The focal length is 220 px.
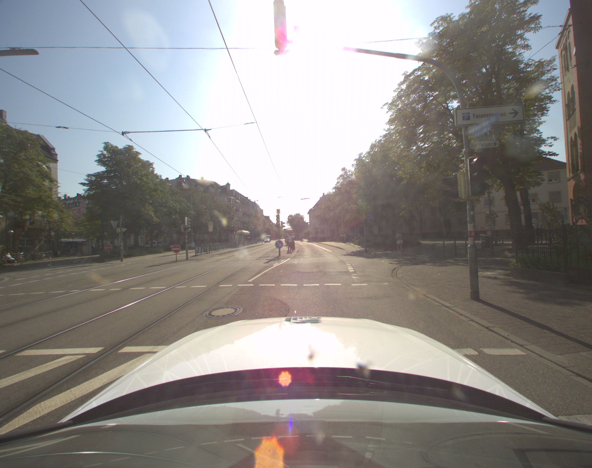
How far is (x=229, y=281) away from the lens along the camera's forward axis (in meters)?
7.77

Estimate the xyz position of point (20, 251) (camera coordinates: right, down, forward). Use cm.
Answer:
(-3877, 249, 3072)

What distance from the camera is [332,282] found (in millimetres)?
7236

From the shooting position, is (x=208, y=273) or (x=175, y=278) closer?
(x=175, y=278)

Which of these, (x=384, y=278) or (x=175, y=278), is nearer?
(x=384, y=278)

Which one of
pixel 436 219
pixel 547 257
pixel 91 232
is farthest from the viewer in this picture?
pixel 436 219

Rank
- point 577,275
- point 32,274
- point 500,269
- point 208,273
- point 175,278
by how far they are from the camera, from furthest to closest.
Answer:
1. point 32,274
2. point 208,273
3. point 175,278
4. point 500,269
5. point 577,275

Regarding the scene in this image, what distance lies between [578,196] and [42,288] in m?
20.9

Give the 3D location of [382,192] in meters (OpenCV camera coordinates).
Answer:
(8.26, -3.98, 22.25)

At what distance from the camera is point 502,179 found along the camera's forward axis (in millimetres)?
13439

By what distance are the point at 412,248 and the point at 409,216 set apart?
36282 millimetres

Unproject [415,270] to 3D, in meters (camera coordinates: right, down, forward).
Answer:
(4.69, 1.52, 8.98)

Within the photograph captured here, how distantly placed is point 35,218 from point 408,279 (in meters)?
50.2

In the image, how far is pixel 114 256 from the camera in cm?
2213

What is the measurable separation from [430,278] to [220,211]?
4673 centimetres

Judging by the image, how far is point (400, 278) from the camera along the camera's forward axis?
7.66m

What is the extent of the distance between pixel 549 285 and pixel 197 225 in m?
46.2

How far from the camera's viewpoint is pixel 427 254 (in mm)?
14489

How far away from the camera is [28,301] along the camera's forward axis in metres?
6.18

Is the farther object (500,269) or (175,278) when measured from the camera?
(175,278)

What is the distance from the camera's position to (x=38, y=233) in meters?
33.1

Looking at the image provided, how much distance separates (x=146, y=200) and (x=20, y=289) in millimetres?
20659

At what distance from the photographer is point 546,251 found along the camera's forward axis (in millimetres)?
6753
